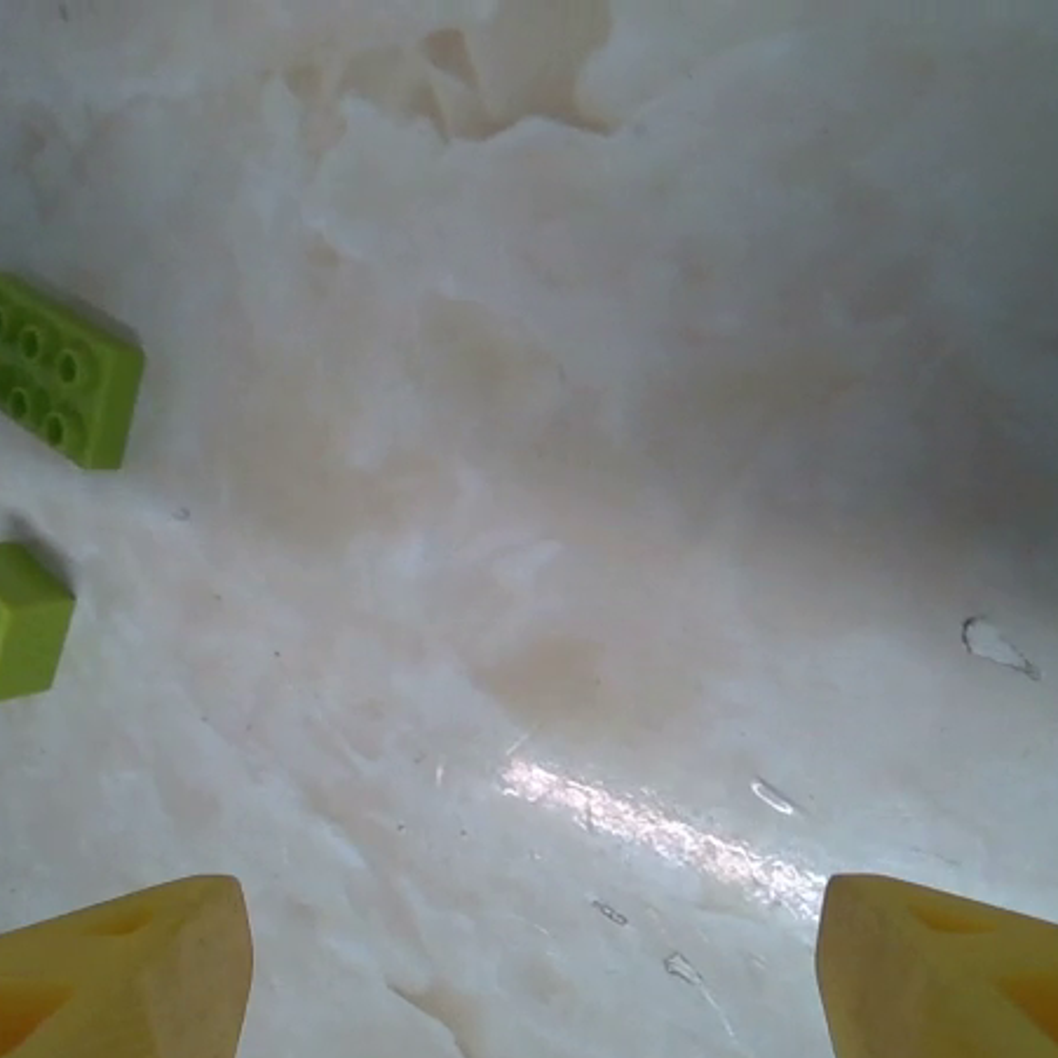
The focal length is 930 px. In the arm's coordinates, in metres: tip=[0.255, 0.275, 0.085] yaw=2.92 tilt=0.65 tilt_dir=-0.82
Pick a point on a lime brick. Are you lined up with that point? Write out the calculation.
Lime brick: pixel (29, 353)
Spot straight below the gripper: (764, 744)
Error right in the picture ≈ -0.183 m
Error up in the picture ≈ 0.077 m
Picture right, in the arm's axes = (cos(yaw), sin(yaw)) = (cos(2.92), sin(2.92)) = (-0.976, 0.220)
Picture up, in the arm's axes = (-sin(yaw), cos(yaw)) = (-0.220, -0.976)
Move = error right × picture right + error up × picture up = -0.183 × (-0.976, 0.220) + 0.077 × (-0.220, -0.976) = (0.162, -0.115) m
Target = tip + move = (0.255, 0.275) + (0.162, -0.115) = (0.417, 0.160) m
Distance to move = √(0.162² + (-0.115)²) = 0.199 m
Lined up (within 0.02 m)? 0.199 ≥ 0.02, so no
